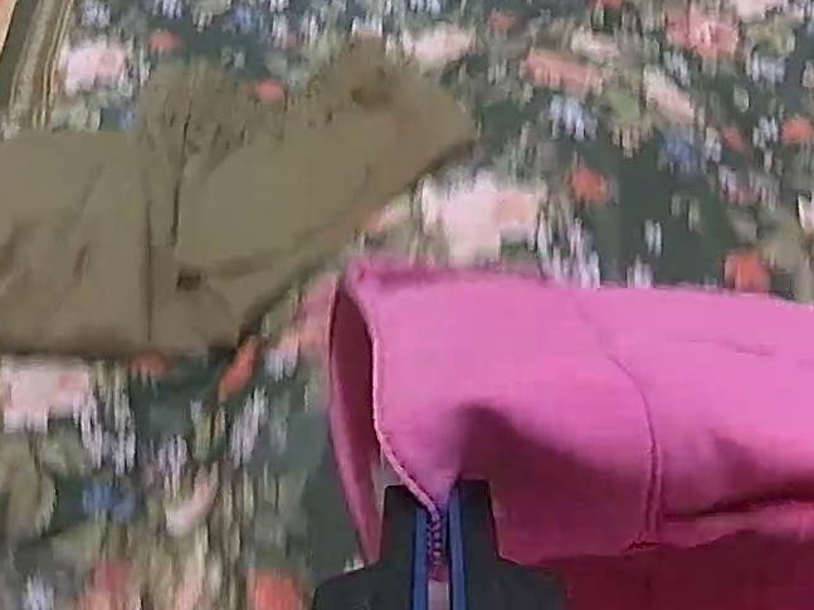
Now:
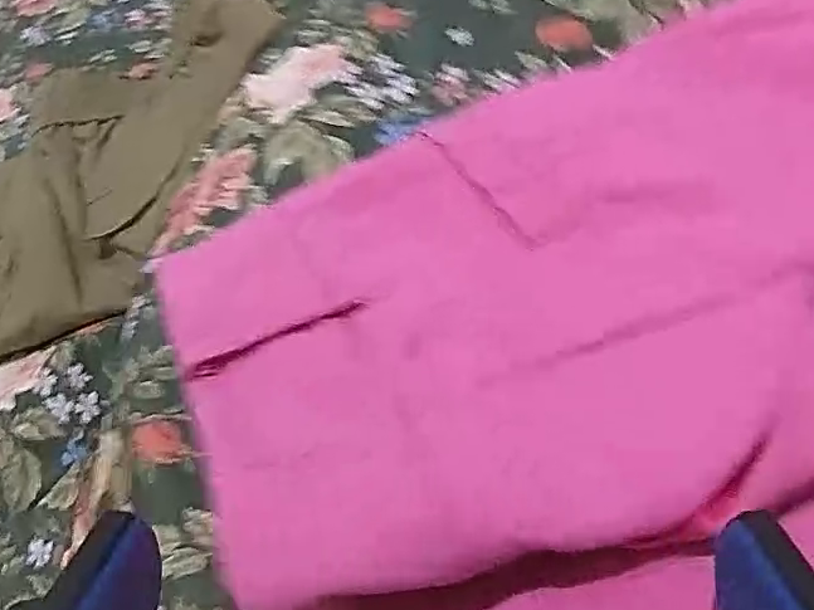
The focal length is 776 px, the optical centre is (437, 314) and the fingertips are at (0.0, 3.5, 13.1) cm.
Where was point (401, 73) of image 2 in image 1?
[592, 252]
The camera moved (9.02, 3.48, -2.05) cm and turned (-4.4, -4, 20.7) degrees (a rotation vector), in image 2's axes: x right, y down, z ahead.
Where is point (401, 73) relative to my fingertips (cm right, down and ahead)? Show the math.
In image 1: (592, 252)
Lens distortion: small
With the camera's turn undone = (592, 252) rotated by (4.4, 4, -20.7) degrees = (606, 129)
Parallax in x = 606 - 401 = 205 px
Pixels from centre = 606 - 437 = 169 px
Depth = (focal length * move right - pixels from centre * move ahead) / parallax = (776 * 9.02 - 169 * (-2.05)) / 205 = (6999.52 - (-346.45)) / 205 = 7345.97 / 205 = 35.8 cm
Right of the camera ~ -1.7 cm
Down from the camera ~ -11.5 cm
From the fingertips = (right, down, depth) - fingertips = (-1.7, -11.5, 35.8) - (0.0, 3.5, 13.1) = (-1.7, -15.0, 22.7) cm
Would closing now pinch that exact spot? no
